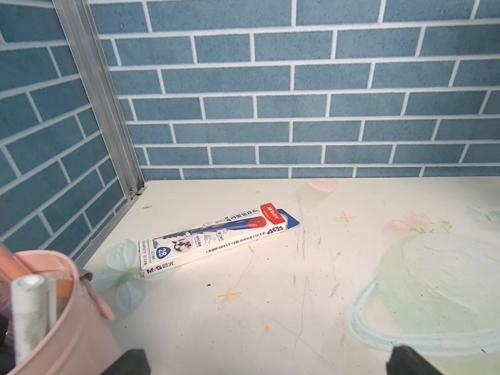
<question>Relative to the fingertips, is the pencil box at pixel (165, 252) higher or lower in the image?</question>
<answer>higher</answer>
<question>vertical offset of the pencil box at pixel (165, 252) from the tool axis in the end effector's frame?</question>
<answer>down: 0.095 meters</answer>
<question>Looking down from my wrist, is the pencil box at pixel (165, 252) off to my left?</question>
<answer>yep</answer>
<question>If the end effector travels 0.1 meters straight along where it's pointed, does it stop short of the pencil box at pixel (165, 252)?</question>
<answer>yep</answer>
